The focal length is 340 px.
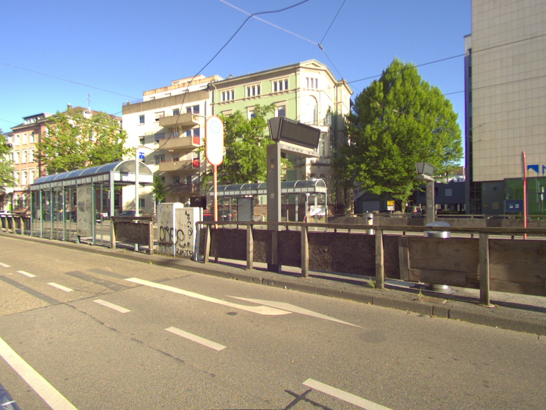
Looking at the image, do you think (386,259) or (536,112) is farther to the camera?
(536,112)

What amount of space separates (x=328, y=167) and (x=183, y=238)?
92.2ft

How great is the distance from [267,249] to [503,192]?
34.7m

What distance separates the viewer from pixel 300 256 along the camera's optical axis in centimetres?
666

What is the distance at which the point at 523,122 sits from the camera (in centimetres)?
3284

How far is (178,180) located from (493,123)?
117 feet

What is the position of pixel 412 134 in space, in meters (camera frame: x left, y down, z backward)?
(-11.38, -5.62, -28.77)

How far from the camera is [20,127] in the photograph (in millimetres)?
58376

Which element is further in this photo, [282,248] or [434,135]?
[434,135]

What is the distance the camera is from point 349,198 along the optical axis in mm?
41324

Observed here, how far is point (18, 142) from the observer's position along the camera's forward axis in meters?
57.4

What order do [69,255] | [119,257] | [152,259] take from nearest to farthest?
[152,259]
[119,257]
[69,255]

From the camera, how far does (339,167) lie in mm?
33197

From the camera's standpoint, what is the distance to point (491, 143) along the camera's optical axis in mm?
34317

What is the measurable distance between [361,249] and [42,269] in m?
7.60

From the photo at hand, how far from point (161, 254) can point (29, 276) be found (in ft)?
10.4

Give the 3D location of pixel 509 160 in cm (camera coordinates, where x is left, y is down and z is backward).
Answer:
(-2209, -407, -3338)

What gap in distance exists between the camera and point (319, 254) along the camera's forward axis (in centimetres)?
640

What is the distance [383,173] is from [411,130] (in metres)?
4.59

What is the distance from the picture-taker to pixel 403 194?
34031 mm

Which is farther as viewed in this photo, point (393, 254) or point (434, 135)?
point (434, 135)

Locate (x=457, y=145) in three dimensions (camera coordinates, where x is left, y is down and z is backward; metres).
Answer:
(-16.90, -5.30, -32.54)

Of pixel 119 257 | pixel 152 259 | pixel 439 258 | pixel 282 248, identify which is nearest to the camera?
pixel 439 258
